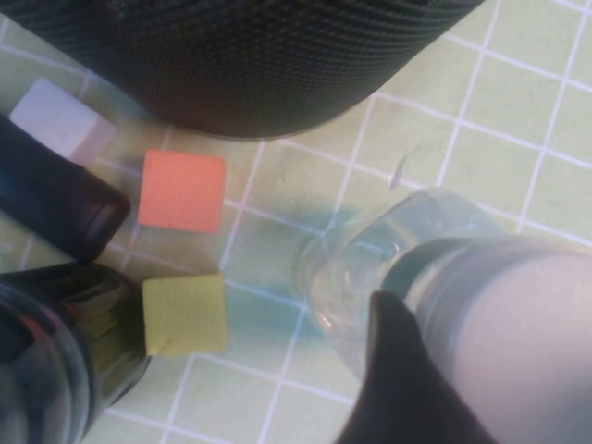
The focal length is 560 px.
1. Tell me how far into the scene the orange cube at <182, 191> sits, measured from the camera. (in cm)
about 26.3 cm
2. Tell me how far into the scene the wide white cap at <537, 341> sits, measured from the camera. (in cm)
about 8.8 cm
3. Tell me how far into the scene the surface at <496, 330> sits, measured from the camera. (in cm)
about 8.8 cm
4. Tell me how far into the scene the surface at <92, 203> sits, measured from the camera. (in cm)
about 28.1 cm
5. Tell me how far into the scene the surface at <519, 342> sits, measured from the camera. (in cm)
about 8.8 cm
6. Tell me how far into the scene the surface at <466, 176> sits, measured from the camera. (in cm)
about 30.5 cm
